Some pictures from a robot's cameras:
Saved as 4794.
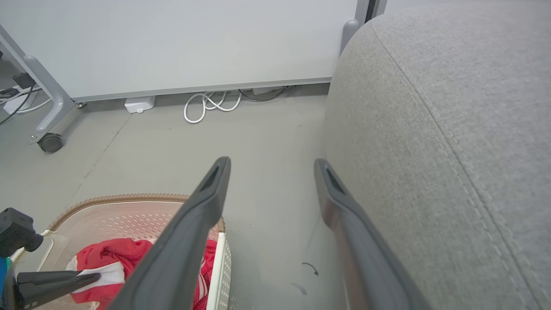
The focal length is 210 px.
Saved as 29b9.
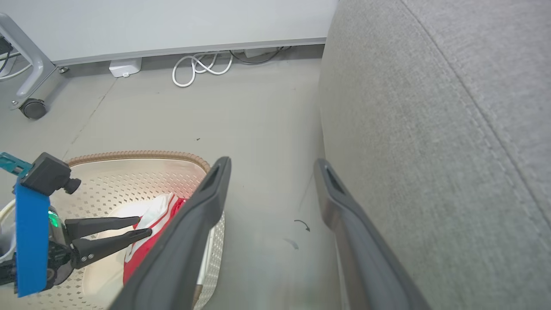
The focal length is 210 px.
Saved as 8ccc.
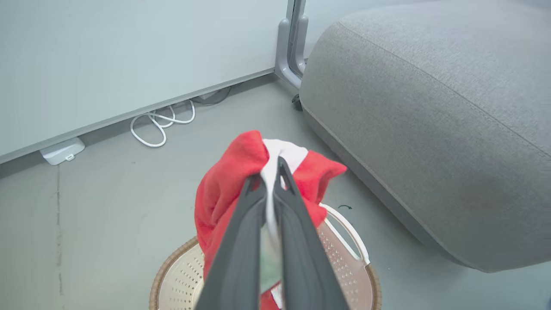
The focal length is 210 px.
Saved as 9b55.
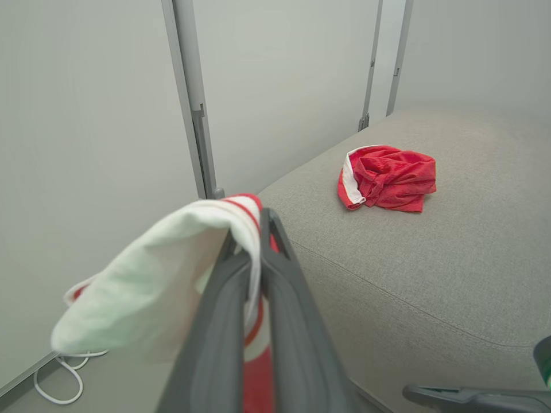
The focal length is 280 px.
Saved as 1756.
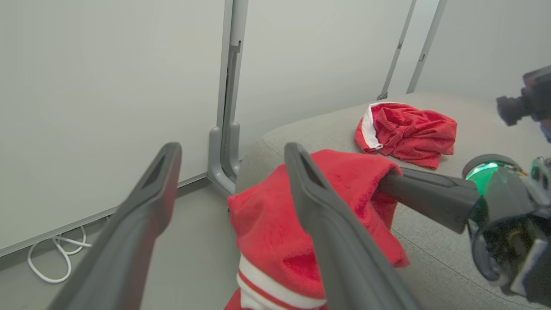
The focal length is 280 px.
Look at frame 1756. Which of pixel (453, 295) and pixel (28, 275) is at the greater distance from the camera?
Pixel (28, 275).
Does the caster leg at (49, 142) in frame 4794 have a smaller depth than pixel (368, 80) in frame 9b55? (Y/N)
Y.
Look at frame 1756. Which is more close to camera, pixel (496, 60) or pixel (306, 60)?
Pixel (306, 60).
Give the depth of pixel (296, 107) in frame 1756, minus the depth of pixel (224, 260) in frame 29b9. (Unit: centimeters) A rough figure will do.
72 centimeters.
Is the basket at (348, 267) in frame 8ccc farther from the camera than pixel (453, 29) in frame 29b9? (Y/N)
Y.
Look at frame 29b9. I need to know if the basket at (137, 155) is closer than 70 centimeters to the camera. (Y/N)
Y.
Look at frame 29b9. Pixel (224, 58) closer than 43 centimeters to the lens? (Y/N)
N.
